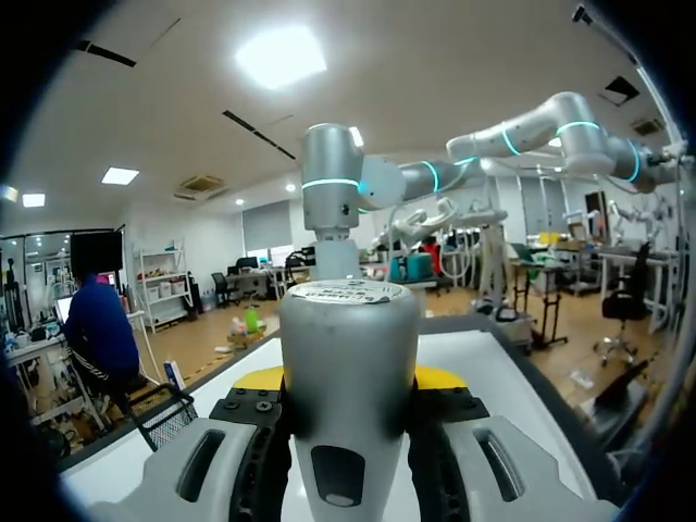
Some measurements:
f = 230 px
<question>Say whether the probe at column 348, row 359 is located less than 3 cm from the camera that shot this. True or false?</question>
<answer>False.</answer>
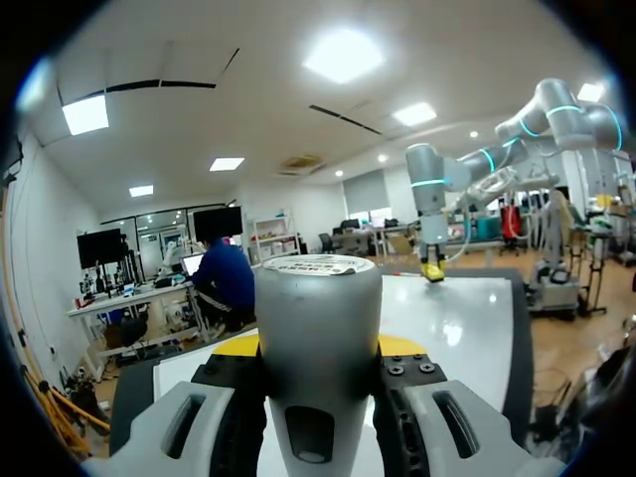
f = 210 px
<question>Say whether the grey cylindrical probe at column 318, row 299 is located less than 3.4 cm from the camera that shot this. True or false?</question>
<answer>False.</answer>
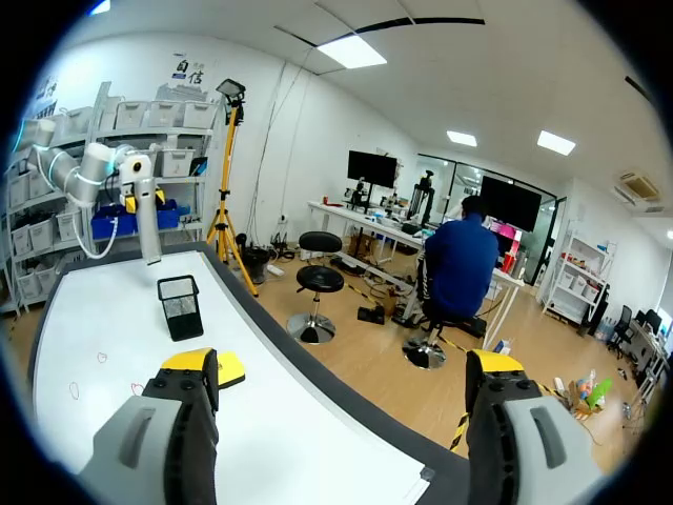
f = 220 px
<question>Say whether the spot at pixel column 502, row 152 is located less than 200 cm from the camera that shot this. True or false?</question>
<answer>False.</answer>
